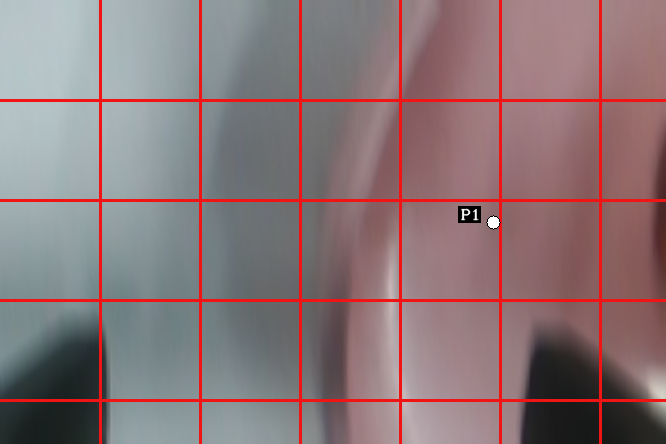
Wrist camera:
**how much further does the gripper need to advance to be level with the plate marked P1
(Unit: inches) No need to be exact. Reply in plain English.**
Looking down the gripper's axis, the fingertips are behind the plate marked P1 by 1 in.

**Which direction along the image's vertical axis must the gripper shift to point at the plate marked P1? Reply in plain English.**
Per the wrist feed, pointing the jaws at the plate marked P1 needs a move up.

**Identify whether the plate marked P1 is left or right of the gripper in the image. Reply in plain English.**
The lateral correction needed for the plate marked P1 is to the right.

